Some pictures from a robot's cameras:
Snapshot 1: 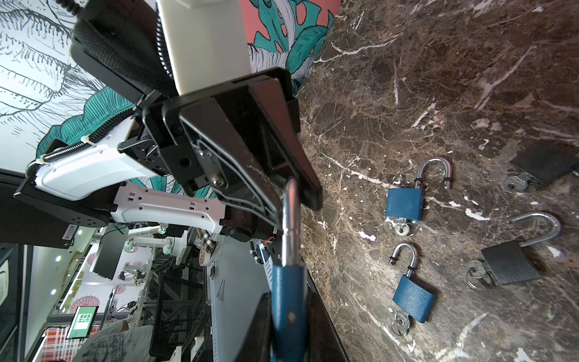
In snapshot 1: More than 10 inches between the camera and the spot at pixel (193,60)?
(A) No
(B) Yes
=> A
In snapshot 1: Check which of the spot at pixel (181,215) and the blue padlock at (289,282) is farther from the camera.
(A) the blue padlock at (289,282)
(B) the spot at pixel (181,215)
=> B
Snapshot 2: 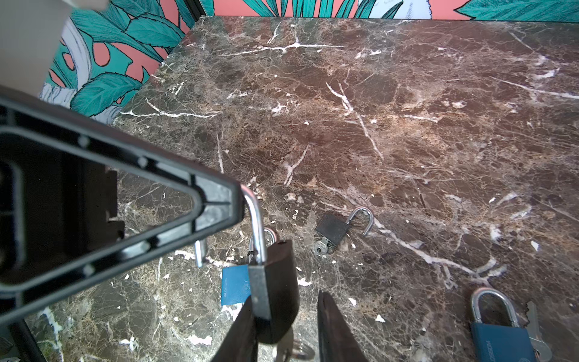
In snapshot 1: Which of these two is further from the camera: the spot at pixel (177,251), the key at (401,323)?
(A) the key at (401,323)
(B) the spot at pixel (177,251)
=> B
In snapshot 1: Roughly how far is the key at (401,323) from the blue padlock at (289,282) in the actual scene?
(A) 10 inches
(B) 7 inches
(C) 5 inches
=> A
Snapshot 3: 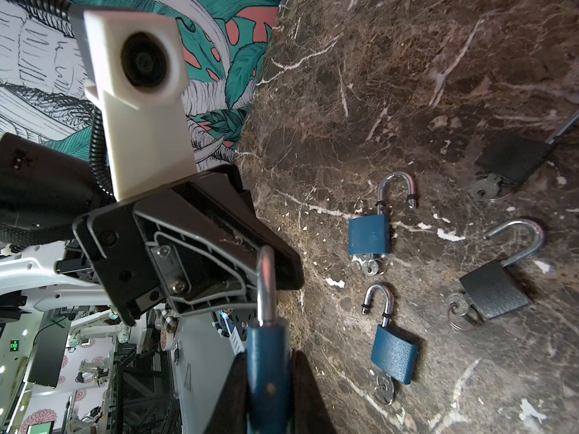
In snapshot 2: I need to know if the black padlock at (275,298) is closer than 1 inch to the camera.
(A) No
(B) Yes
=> A
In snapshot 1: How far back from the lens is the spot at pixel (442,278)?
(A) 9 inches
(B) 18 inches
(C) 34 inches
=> A
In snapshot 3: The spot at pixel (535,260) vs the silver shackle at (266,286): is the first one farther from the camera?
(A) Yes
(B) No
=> A
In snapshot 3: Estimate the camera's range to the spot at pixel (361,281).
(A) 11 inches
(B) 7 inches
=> A
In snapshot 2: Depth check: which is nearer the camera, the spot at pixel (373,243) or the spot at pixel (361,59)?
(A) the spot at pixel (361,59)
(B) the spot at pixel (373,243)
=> B
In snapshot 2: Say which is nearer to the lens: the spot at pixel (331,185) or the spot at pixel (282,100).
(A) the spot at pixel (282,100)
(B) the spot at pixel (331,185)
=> B
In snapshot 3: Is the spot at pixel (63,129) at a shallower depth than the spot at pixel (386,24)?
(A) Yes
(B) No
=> B
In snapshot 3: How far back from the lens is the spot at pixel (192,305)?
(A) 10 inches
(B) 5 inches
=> B
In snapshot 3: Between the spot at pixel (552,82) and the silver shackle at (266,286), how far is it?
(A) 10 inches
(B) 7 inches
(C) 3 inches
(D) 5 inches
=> A
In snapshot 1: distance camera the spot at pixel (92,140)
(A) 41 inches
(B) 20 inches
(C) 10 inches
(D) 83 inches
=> C
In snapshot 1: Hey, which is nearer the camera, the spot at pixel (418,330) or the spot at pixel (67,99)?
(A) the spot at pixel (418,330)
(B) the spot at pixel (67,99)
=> A
